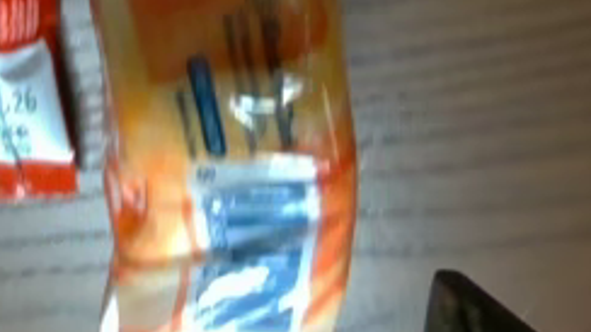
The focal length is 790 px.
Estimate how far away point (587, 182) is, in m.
0.15
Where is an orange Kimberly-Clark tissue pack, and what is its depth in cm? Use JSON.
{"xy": [231, 156], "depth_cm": 9.7}
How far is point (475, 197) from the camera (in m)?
0.16
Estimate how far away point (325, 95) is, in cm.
9.5
